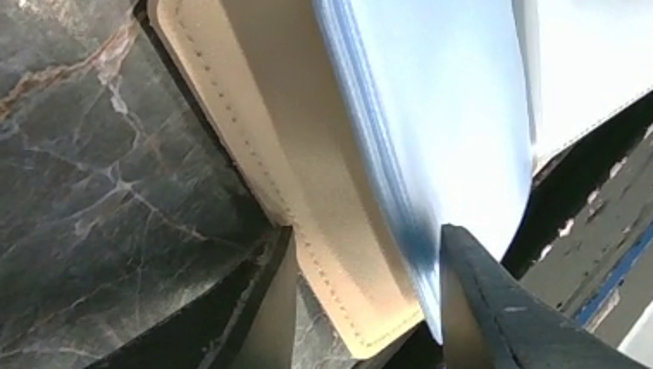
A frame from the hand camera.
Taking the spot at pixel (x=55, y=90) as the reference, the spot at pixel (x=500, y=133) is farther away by 2.3 inches.
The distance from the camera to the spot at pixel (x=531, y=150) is 7.3 inches.
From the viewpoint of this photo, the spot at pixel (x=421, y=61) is 5.2 inches away.
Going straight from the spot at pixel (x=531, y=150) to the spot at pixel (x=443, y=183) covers 1.9 inches.
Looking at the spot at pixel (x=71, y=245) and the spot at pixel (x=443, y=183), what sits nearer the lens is the spot at pixel (x=71, y=245).
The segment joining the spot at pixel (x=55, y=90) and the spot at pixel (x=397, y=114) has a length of 2.2 inches.
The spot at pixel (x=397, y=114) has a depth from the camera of 5.1 inches.
